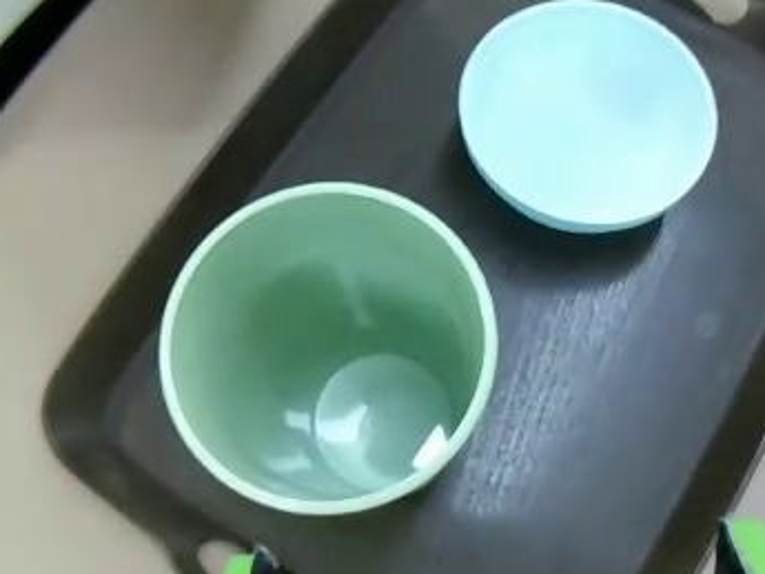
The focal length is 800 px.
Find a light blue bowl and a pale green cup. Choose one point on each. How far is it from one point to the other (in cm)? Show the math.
Light blue bowl: pixel (586, 103), depth ≈ 35.1 cm
Pale green cup: pixel (329, 340), depth ≈ 32.1 cm
Offset across the image ≈ 15.3 cm
Depth offset = 35.1 - 32.1 = 3.0 cm
Total distance = √(offset across the image² + depth offset²) = √(15.3² + 3.0²) = 15.6 cm
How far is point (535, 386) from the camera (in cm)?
35.8
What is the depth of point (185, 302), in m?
0.203
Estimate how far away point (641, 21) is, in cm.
35.2
